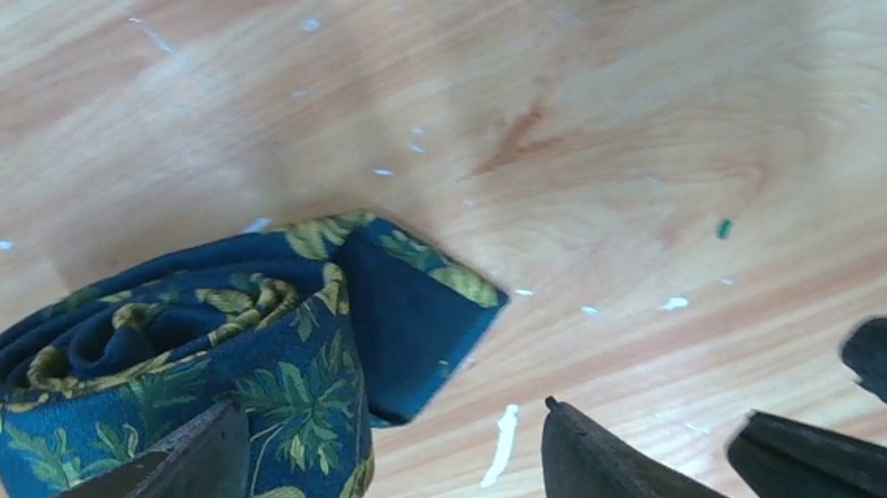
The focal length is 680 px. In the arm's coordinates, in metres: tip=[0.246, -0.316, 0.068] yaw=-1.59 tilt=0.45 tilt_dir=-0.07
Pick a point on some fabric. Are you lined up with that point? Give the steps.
Fabric: pixel (313, 319)
Spot straight below the gripper: (390, 317)
Gap right in the image: about -0.018 m
Gap up in the image: about 0.018 m
Image right, in the arm's axes = (cos(yaw), sin(yaw)) = (cos(-1.59), sin(-1.59)) = (-0.019, -1.000)
Image up, in the arm's axes = (-sin(yaw), cos(yaw)) = (1.000, -0.019)
Move = gap right * image right + gap up * image up = -0.018 * (-0.019, -1.000) + 0.018 * (1.000, -0.019) = (0.018, 0.018) m
New position = tip + move = (0.246, -0.316) + (0.018, 0.018) = (0.264, -0.298) m
Distance to move = sqrt(0.018^2 + 0.018^2) = 0.025 m
Lined up (within 0.02 m)? 0.025 >= 0.02, so no
